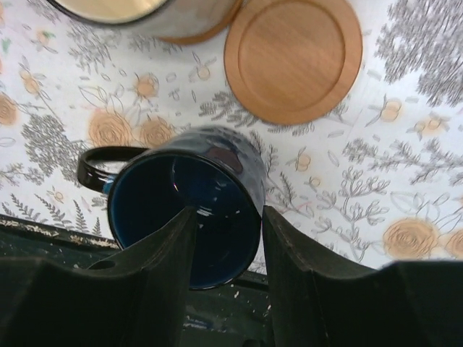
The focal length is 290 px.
is the wood coaster at pixel (293, 50) left of the jaws Answer: no
fingertips to the wood coaster at pixel (293, 50), forward component along the gripper's axis only? Answer: about 0.10m
What is the remaining forward travel for the fingers to reach the dark blue cup? Answer: about 0.06m
